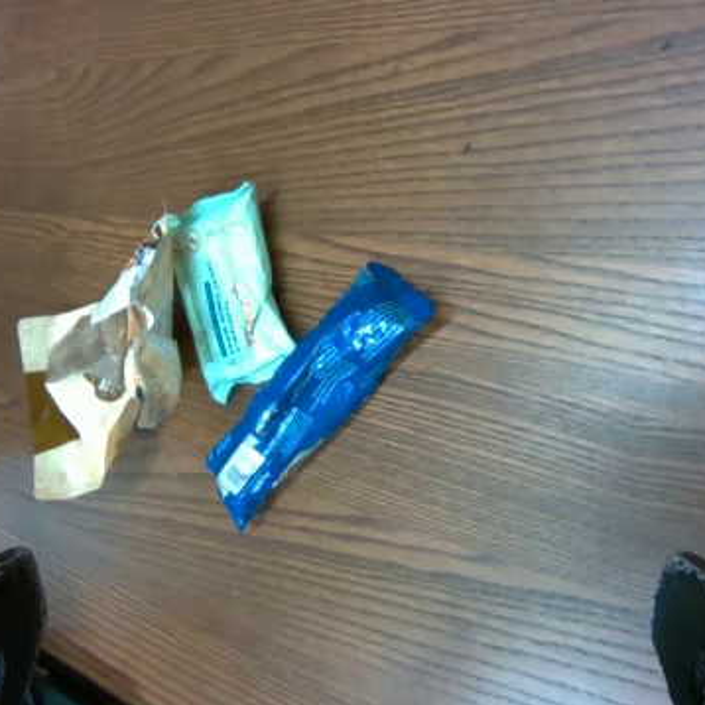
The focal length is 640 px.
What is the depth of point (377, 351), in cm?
34.6
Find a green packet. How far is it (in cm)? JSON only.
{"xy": [243, 337], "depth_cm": 40.1}
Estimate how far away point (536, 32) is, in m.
0.335
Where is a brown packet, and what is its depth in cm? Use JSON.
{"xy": [99, 351], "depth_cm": 41.7}
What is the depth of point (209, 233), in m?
0.403
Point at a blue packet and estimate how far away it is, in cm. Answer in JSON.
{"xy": [325, 381], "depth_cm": 35.4}
